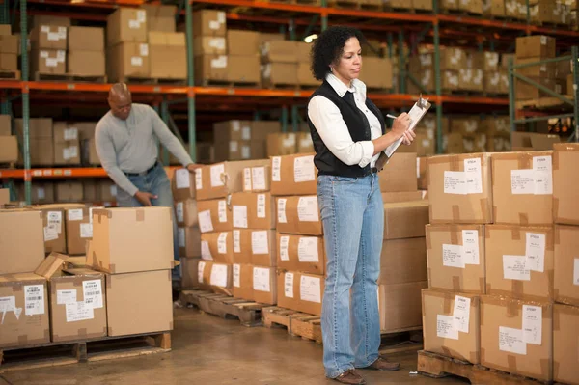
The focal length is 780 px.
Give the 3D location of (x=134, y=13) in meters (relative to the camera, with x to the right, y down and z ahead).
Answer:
(-1.78, -2.05, 8.95)

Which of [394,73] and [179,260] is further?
[394,73]

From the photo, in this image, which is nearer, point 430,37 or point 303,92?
point 303,92

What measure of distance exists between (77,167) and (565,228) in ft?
22.4

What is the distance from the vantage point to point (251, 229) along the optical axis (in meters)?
6.37

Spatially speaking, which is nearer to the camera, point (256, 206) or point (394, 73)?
point (256, 206)

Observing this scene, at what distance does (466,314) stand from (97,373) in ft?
7.24

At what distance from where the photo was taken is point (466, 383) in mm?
4113

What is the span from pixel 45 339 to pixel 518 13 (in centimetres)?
1011

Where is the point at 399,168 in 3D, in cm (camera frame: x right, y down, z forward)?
(76, -17, 543)

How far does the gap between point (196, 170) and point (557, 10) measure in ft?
27.9

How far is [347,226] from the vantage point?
4.05m

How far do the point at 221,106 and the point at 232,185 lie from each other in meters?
5.11

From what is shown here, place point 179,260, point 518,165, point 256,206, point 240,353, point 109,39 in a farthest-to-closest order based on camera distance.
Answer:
point 109,39, point 179,260, point 256,206, point 240,353, point 518,165

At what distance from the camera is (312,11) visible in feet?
34.7

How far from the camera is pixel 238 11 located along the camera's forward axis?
1082cm

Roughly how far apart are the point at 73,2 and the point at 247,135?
272 cm

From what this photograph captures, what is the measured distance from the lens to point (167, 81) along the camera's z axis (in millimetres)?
9445

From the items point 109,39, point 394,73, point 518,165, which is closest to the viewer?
point 518,165

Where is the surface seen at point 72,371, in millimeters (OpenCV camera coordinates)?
(-1320, 1088, 4750)

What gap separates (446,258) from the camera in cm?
418

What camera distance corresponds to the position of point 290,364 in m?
4.73

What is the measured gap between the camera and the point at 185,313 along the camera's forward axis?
6.88 m
